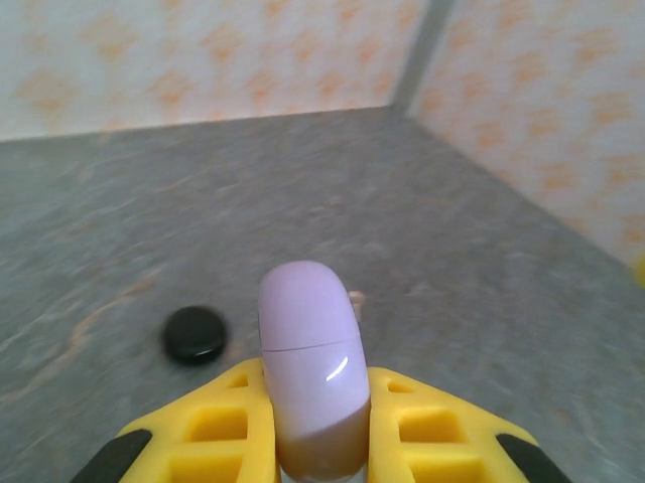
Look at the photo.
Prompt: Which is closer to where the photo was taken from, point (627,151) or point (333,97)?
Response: point (627,151)

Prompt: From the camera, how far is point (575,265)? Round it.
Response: 53 centimetres

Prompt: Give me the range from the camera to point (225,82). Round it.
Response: 57 centimetres

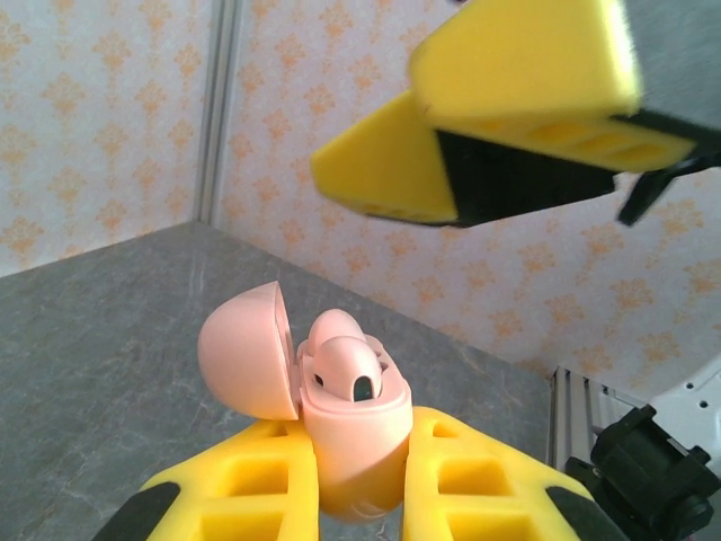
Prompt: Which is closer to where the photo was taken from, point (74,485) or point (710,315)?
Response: point (74,485)

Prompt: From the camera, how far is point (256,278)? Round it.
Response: 73 centimetres

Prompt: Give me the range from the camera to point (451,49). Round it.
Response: 8 centimetres

